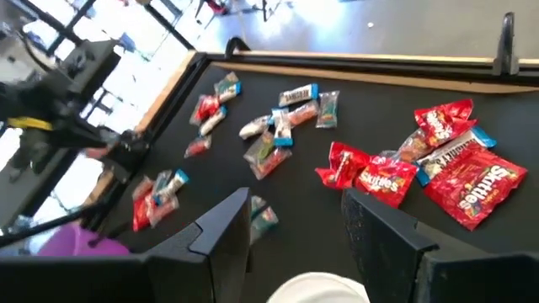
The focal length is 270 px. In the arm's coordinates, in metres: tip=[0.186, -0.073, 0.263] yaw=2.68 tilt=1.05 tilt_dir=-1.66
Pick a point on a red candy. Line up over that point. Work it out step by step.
Red candy: pixel (472, 185)
Going straight down, the gripper lands at: (415, 281)
Error right in the image: about 0.084 m
Error up in the image: about 0.089 m
Image right, in the arm's axes = (cos(yaw), sin(yaw)) = (cos(2.68), sin(2.68)) = (-0.895, 0.445)
Image up, in the arm's axes = (-sin(yaw), cos(yaw)) = (-0.445, -0.895)
Move = error right * image right + error up * image up = 0.084 * (-0.895, 0.445) + 0.089 * (-0.445, -0.895) = (-0.115, -0.042) m
New position = tip + move = (0.186, -0.073) + (-0.115, -0.042) = (0.071, -0.115) m
Distance to move = sqrt((-0.115)^2 + (-0.042)^2) = 0.122 m
Lined up before moving (within 0.02 m)? 0.122 >= 0.02, so no
